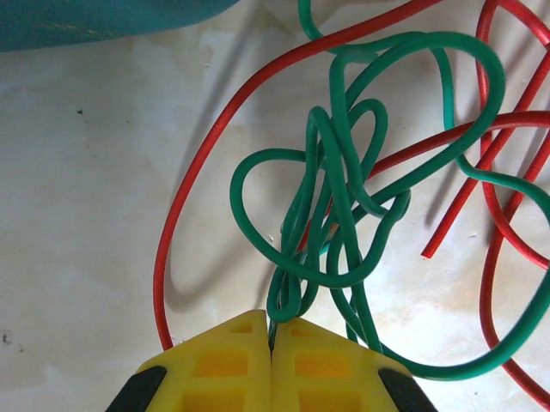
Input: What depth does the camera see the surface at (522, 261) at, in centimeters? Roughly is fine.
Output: Approx. 11 cm.
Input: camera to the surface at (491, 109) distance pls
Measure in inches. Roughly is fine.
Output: Approx. 3 in.
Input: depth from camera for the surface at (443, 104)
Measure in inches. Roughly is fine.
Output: Approx. 4 in.
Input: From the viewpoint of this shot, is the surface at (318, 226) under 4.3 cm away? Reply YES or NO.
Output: NO.
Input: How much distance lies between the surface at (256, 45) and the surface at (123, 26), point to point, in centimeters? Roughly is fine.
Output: Approx. 4 cm.
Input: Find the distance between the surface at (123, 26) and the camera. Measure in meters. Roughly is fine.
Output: Approx. 0.09 m.
